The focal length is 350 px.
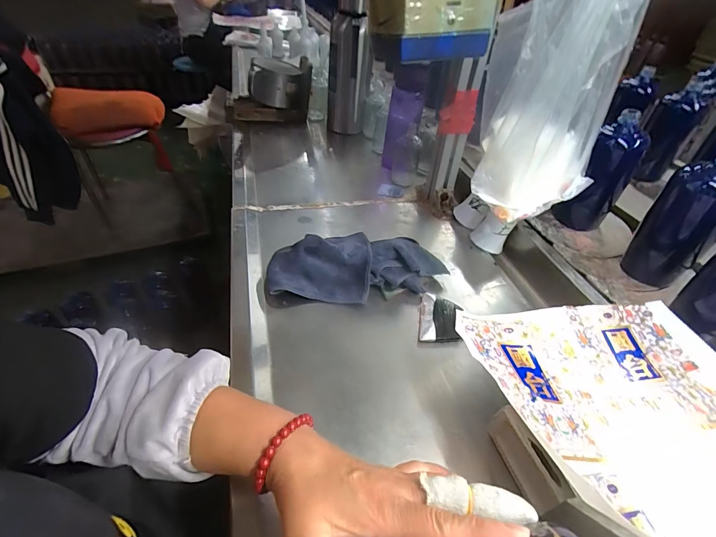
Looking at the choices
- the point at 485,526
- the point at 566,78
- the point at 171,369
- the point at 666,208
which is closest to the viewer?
the point at 485,526

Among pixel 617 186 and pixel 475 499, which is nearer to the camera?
pixel 475 499

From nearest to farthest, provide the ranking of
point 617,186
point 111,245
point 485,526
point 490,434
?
point 485,526, point 490,434, point 617,186, point 111,245

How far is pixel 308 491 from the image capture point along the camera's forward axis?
0.22 m

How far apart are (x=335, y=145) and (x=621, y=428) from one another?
906mm

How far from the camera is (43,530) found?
0.17 metres

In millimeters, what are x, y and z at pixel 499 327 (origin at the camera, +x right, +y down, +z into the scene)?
(155, 65, 383)

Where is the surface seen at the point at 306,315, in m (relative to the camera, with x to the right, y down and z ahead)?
(-0.069, 0.063, 0.474)

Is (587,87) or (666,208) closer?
(587,87)

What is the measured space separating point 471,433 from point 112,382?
13.16 inches

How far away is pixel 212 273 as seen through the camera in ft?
4.90

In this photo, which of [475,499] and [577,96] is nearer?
[475,499]

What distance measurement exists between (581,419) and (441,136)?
476 mm

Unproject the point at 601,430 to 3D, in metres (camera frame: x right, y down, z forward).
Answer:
(0.230, 0.153, 0.331)

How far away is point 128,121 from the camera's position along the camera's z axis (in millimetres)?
1488

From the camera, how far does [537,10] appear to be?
322mm

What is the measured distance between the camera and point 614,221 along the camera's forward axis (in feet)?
2.04

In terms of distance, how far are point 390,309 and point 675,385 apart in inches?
12.63

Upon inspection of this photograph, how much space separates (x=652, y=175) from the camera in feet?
2.57

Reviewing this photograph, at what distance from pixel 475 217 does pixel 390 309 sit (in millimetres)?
276

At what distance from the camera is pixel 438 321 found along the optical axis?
0.47 metres

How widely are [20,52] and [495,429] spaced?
181.1 centimetres

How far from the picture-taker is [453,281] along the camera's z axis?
1.741 ft
